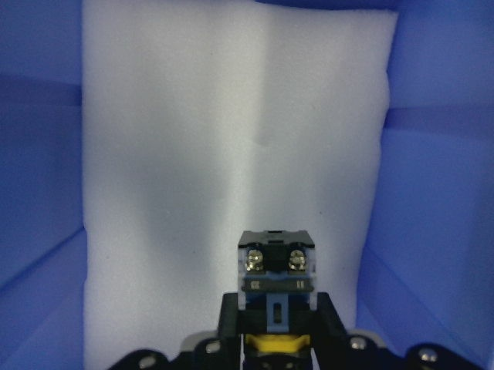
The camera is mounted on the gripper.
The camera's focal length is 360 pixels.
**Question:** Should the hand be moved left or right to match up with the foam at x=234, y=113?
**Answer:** Should be left.

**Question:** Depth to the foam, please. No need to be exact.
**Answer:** I'd say 22 centimetres.

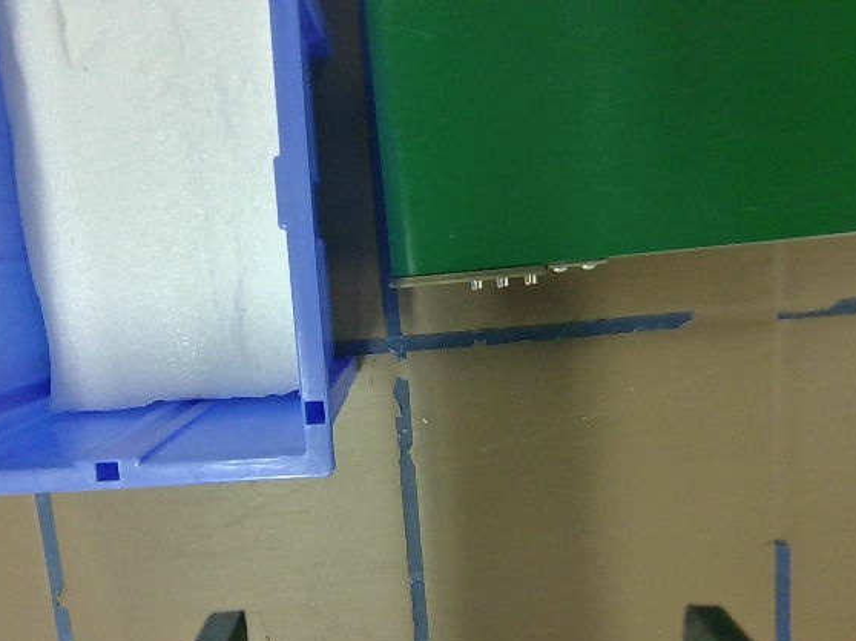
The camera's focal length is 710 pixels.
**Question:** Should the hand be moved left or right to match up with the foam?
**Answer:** Should be left.

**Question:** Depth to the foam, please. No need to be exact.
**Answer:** I'd say 40 centimetres.

